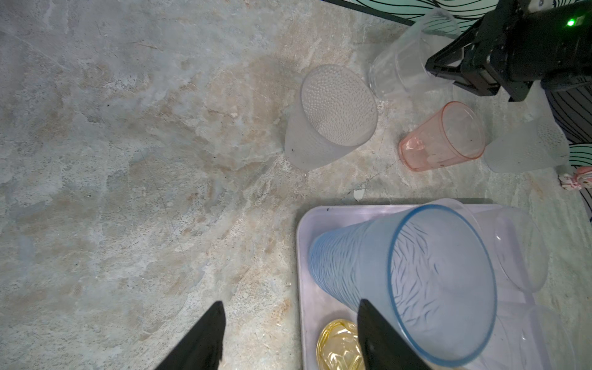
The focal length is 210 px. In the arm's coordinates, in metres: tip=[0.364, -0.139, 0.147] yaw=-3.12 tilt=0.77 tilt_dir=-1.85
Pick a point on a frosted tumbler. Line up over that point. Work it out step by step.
Frosted tumbler: at (319, 134)
Where the gripper would land: (254, 275)
Offset right in the picture ≈ 0.037 m
Offset up in the picture ≈ 0.109 m
Picture right, in the arm's axes = (cos(yaw), sin(yaw)) = (cos(-3.12), sin(-3.12)) = (-1.000, -0.022)
Picture up, in the arm's axes = (-sin(yaw), cos(yaw)) = (0.022, -1.000)
Move = offset right * picture right + offset up * picture up = 0.037 * (-1.000, -0.022) + 0.109 * (0.022, -1.000) = (-0.035, -0.110) m
Target = tip + move = (0.364, -0.139) + (-0.035, -0.110) = (0.329, -0.249) m
Length of the move = sqrt((-0.035)^2 + (-0.110)^2) = 0.115 m
Already lined up (within 0.02 m)? 0.115 >= 0.02, so no
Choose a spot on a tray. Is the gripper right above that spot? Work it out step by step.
Tray: at (321, 309)
Where the gripper would land: (254, 275)
Offset right in the picture ≈ 0.077 m
Offset up in the picture ≈ -0.037 m
Picture right, in the arm's axes = (cos(yaw), sin(yaw)) = (cos(-3.12), sin(-3.12)) = (-1.000, -0.022)
Picture up, in the arm's axes = (-sin(yaw), cos(yaw)) = (0.022, -1.000)
Move = offset right * picture right + offset up * picture up = 0.077 * (-1.000, -0.022) + (-0.037) * (0.022, -1.000) = (-0.078, 0.035) m
Target = tip + move = (0.364, -0.139) + (-0.078, 0.035) = (0.286, -0.104) m
Length of the move = sqrt((-0.078)^2 + 0.035^2) = 0.085 m
Lined up (within 0.02 m)? 0.085 >= 0.02, so no
